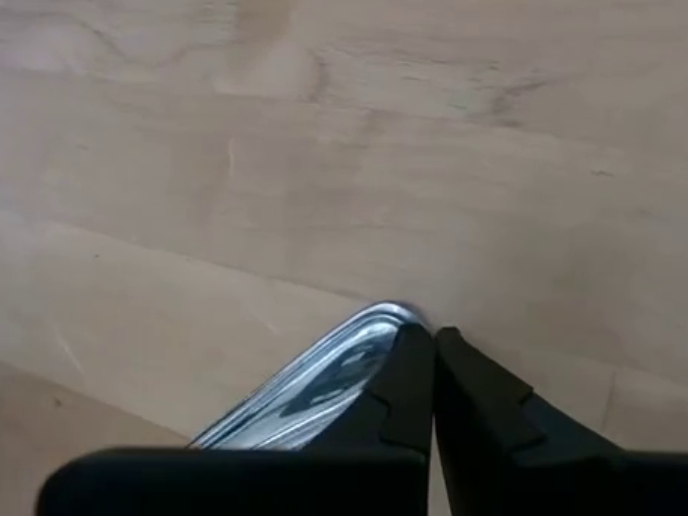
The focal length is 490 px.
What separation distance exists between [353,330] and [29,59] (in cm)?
14.1

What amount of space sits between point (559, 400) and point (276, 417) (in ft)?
0.219

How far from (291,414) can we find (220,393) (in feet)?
0.066

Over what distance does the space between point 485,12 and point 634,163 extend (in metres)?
0.048

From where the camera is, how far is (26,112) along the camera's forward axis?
16.4cm

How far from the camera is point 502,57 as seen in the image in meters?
0.107

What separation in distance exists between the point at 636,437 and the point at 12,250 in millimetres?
180

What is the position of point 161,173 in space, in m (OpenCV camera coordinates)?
(-0.051, -0.024, 0.141)

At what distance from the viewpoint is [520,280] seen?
0.101 m

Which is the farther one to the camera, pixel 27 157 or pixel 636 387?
pixel 27 157

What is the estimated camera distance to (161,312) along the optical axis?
13.7 centimetres

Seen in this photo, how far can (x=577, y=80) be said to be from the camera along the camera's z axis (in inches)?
3.95

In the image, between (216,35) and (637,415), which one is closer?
(637,415)

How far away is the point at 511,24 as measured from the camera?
0.350 feet

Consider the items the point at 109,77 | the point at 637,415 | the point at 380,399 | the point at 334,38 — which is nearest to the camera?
the point at 380,399

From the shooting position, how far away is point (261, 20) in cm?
13.2

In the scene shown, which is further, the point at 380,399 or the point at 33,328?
the point at 33,328

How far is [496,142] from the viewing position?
10.6 centimetres

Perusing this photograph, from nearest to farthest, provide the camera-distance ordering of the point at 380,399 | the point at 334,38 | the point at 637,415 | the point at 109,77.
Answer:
the point at 380,399, the point at 637,415, the point at 334,38, the point at 109,77

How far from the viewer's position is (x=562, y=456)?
0.176ft

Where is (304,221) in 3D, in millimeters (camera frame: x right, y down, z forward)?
(-9, -9, 122)

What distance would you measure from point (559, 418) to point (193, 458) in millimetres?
49

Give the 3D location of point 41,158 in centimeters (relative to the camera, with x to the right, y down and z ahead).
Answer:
(-9.4, -3.1, 15.9)
